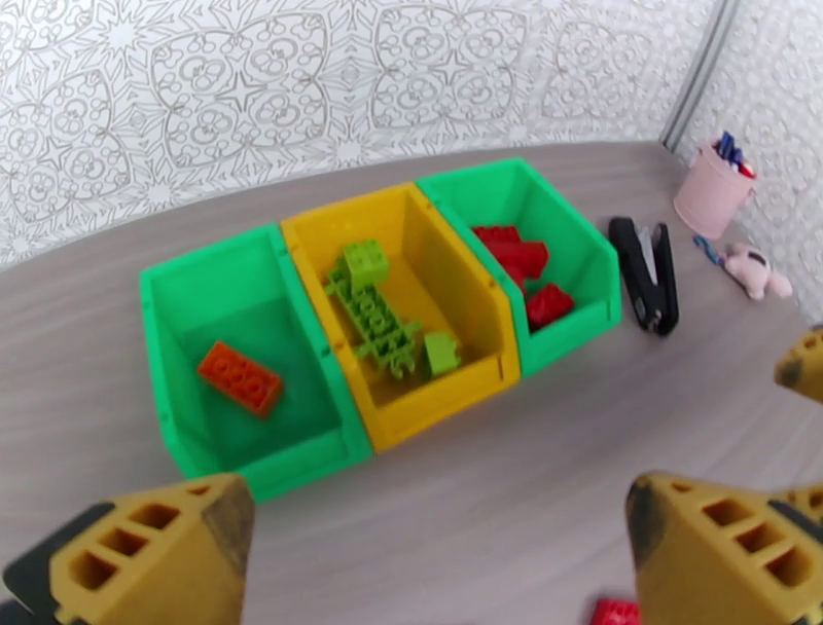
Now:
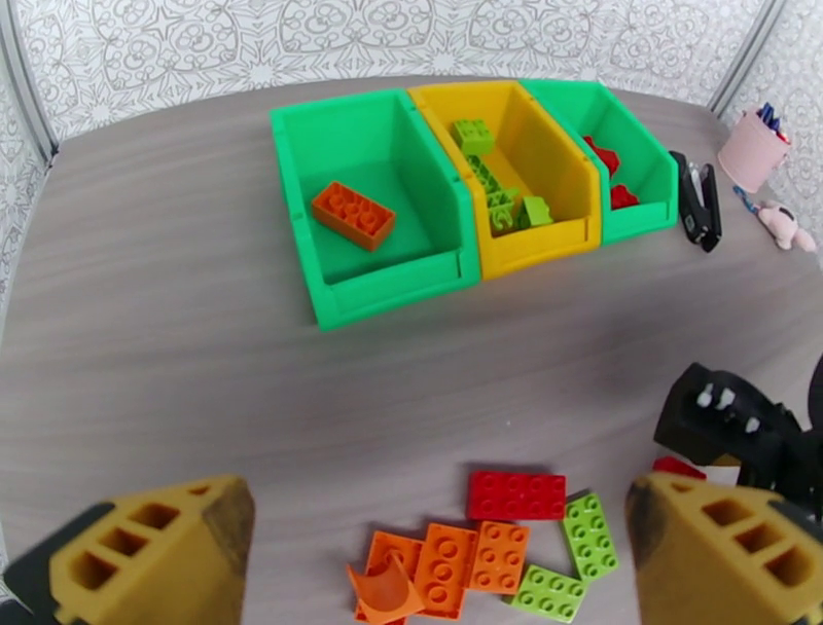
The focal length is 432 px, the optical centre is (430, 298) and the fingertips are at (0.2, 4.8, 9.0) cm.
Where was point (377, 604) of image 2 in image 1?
out of view
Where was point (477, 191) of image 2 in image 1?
[351, 363]
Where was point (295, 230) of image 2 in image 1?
[162, 434]
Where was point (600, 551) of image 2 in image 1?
out of view
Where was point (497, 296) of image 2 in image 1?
[396, 465]
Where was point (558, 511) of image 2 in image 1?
out of view
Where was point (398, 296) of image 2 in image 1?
[283, 485]
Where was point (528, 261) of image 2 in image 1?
[429, 421]
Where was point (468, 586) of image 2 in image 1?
out of view
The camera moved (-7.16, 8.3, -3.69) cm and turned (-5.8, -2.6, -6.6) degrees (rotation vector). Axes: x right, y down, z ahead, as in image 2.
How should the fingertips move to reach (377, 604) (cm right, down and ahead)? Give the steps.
In image 1: out of view, so can't triangulate
Depth ≈ 18.9 cm
Right of the camera ≈ -2.9 cm
Down from the camera ≈ 17.0 cm
Offset = (right, down, depth) − fingertips = (-2.9, 17.0, 18.9) − (0.2, 4.8, 9.0) = (-3.1, 12.2, 9.9) cm
Would closing now pinch that exact spot? no
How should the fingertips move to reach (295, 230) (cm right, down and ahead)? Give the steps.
In image 1: (162, 434)
Lens distortion: too large to triangulate
Depth ≈ 25.6 cm
Right of the camera ≈ -8.4 cm
Down from the camera ≈ -4.2 cm
Offset = (right, down, depth) − fingertips = (-8.4, -4.2, 25.6) − (0.2, 4.8, 9.0) = (-8.6, -9.0, 16.6) cm
Would closing now pinch that exact spot? no
